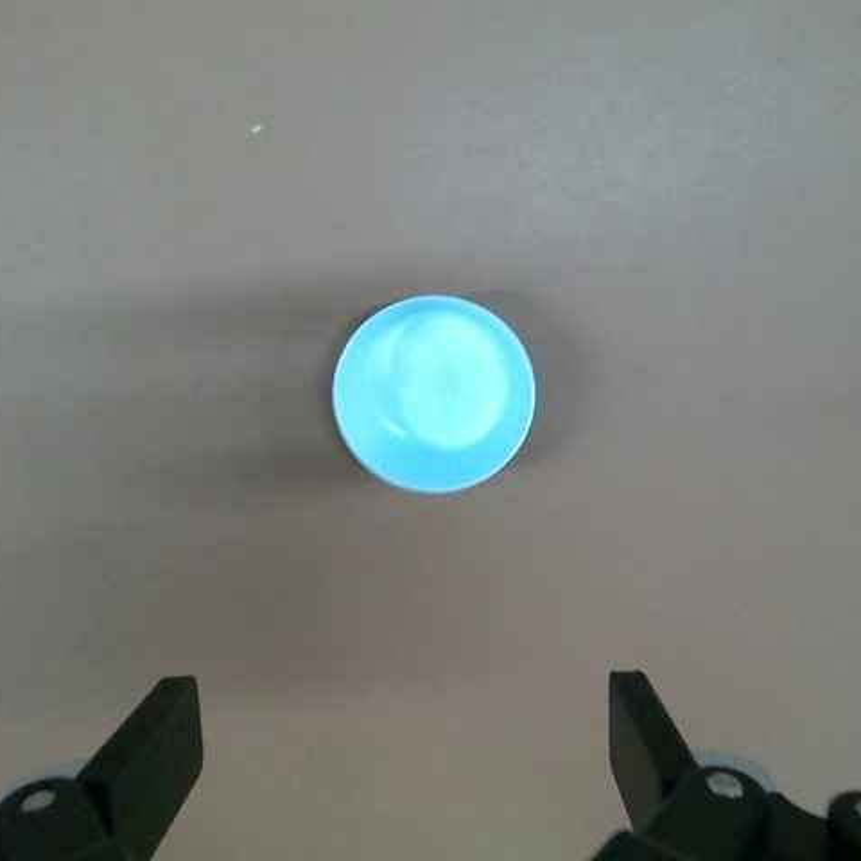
Q1. From the tips of the fingers, how far is it to the blue bowl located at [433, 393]? [centimetres] Format: JSON
A1. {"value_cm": 30.7}

